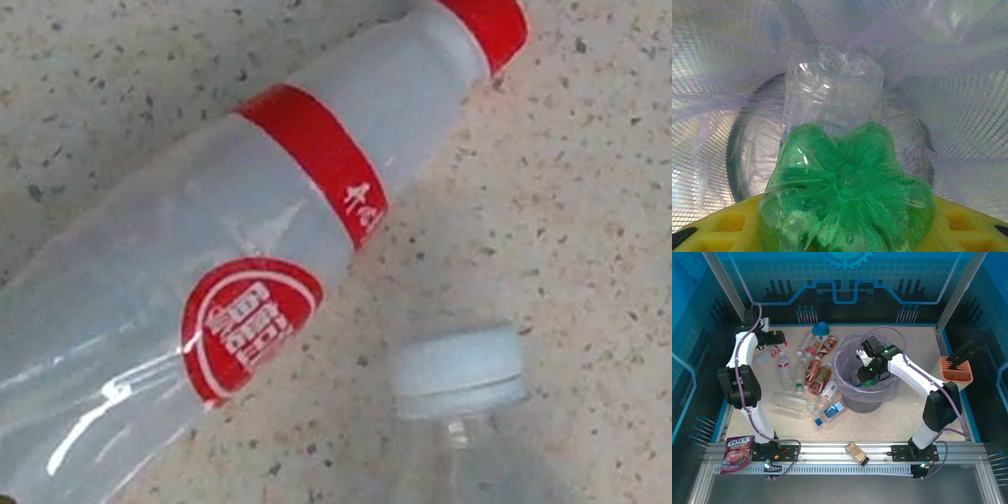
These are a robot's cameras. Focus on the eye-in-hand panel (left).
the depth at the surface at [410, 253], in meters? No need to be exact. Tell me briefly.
From the lens, the surface at [410, 253] is about 0.25 meters away.
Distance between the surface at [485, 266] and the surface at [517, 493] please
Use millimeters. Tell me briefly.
From the surface at [485, 266] to the surface at [517, 493] it is 76 millimeters.
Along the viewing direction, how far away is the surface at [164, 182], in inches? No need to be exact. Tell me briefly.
From where the picture was taken, the surface at [164, 182] is about 8 inches away.
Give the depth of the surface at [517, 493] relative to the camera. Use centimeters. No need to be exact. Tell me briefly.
Relative to the camera, the surface at [517, 493] sits at a depth of 19 centimeters.
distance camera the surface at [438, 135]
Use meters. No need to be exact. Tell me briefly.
The camera is separated from the surface at [438, 135] by 0.23 meters.
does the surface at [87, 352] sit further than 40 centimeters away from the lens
no
